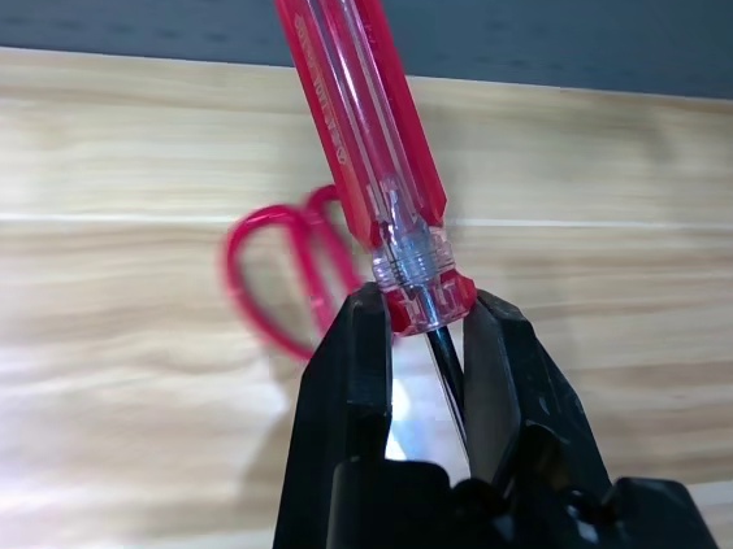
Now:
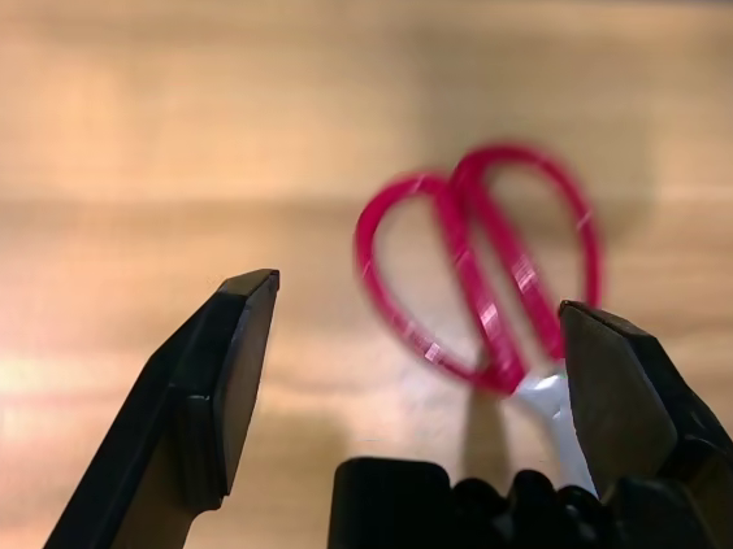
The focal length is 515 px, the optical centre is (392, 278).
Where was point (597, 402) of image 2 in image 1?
on the gripper
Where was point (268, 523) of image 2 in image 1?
[146, 472]
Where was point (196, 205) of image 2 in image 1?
[97, 232]
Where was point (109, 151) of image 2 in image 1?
[23, 188]
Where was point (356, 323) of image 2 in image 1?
[223, 320]
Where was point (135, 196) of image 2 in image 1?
[44, 224]
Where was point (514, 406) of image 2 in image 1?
hidden
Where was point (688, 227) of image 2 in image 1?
[473, 248]
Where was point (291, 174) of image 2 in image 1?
[176, 208]
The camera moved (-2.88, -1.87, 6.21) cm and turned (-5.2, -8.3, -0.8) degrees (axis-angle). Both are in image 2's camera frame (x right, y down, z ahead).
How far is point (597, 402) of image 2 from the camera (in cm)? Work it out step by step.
Same point in image 1: it moves with the camera, so can't triangulate
Depth ≈ 10.3 cm
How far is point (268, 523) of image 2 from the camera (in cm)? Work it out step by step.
Same point in image 1: (146, 472)
Lens distortion: small
With the camera's turn undone = (146, 472) rotated by (5.2, 8.3, 0.8) degrees = (236, 409)
Parallax in y = 409 - 523 = -114 px
Pixels from centre = 409 - 278 = 131 px
Depth = (focal length · move down - pixels from centre · move ahead) / parallax = (515 · (-1.87) - 131 · 6.21) / (-114) = (-963.05 - 813.51) / (-114) = -1776.56 / (-114) = 15.6 cm
